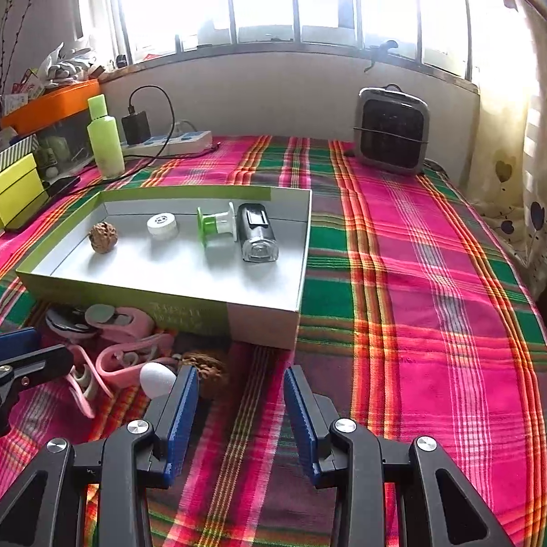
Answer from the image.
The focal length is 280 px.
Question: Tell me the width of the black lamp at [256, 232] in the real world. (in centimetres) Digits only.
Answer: 2.9

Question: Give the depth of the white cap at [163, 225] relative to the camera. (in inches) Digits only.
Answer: 9.3

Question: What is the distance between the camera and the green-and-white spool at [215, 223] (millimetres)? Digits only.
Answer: 225

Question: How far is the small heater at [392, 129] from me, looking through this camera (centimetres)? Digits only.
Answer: 30.0

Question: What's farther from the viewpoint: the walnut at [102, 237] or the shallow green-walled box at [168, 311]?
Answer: walnut

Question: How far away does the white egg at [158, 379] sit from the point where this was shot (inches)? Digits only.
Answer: 5.3

